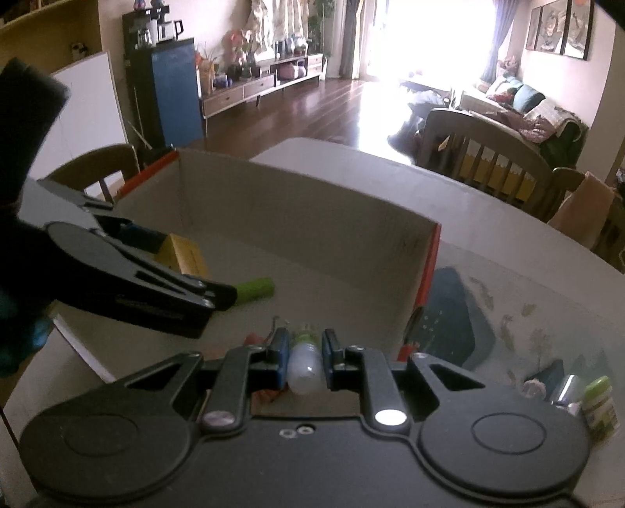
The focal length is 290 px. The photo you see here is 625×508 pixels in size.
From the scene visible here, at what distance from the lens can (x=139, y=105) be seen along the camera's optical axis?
1655 millimetres

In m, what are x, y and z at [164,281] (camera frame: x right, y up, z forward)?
(-0.066, -0.006, 0.125)

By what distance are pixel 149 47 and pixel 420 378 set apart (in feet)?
7.665

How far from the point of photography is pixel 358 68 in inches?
152.33

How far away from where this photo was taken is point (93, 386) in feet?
0.692

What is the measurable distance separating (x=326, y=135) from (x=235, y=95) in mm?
951

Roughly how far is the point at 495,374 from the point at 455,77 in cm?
472.2

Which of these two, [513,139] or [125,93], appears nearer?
[513,139]

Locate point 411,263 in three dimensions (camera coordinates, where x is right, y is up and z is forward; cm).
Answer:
(9.4, 0.3, 24.9)

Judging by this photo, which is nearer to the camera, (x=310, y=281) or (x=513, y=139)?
(x=310, y=281)

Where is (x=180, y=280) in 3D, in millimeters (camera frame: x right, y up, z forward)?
(-63, -6, 136)

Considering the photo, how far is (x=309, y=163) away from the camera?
1.567ft

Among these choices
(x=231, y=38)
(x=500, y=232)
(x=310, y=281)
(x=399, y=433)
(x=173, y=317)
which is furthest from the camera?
(x=231, y=38)

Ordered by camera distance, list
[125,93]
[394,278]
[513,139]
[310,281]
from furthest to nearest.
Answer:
[125,93] → [513,139] → [310,281] → [394,278]

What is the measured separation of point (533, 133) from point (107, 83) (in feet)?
8.593

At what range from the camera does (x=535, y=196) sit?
68.2cm

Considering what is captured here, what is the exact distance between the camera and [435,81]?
2636mm

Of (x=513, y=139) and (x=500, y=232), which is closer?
(x=500, y=232)

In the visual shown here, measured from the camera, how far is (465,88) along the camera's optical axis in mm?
2587

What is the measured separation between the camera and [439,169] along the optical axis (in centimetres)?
174.8

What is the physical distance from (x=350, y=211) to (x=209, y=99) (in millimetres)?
2425

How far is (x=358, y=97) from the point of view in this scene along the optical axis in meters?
3.269

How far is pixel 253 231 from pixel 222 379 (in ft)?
0.846
